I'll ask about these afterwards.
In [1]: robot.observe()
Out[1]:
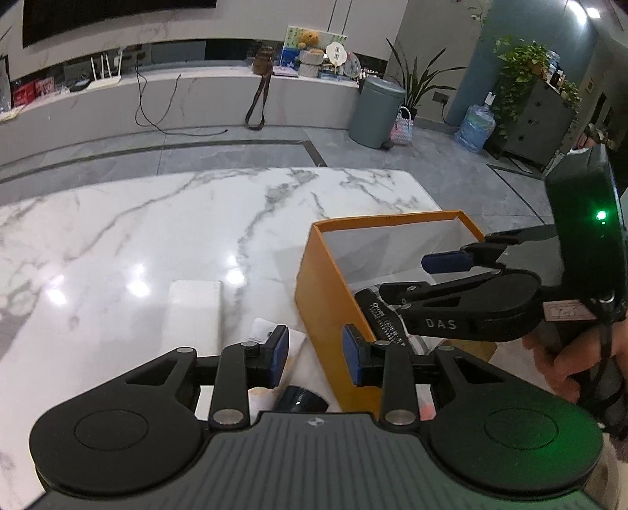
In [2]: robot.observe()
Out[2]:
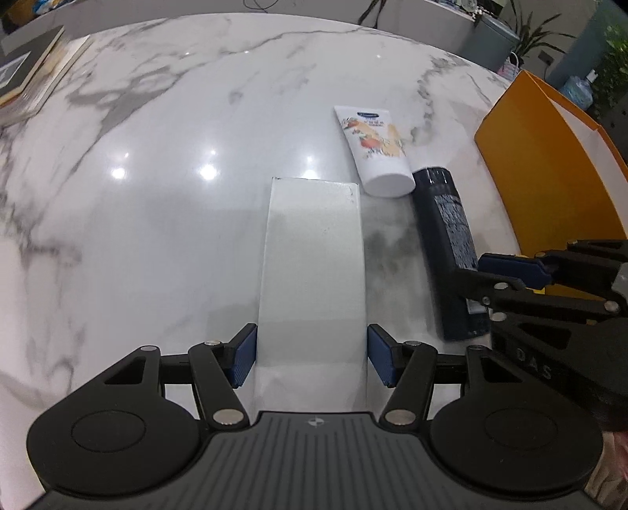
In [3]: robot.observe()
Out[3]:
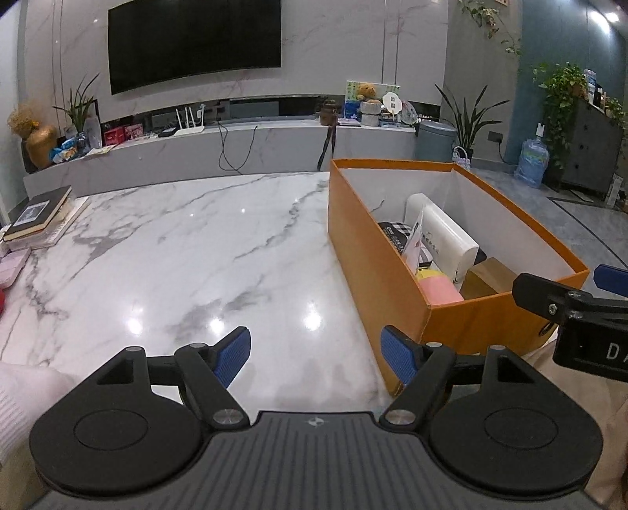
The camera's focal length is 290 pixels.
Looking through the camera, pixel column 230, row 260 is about 399 millimetres away.
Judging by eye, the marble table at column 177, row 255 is 405 millimetres from the camera.
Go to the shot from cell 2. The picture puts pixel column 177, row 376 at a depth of 86 millimetres.
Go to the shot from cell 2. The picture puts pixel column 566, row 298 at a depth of 89 millimetres.
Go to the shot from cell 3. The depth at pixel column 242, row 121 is 1784 millimetres.
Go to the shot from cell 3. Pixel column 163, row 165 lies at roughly 1666 millimetres from the camera.
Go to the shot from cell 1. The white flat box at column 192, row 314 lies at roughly 268 millimetres from the camera.
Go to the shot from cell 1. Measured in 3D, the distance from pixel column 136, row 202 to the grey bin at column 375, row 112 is 1462 millimetres.
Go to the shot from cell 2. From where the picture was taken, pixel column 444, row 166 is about 264 millimetres away.
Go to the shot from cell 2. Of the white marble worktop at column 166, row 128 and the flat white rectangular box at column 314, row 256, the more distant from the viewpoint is the white marble worktop.
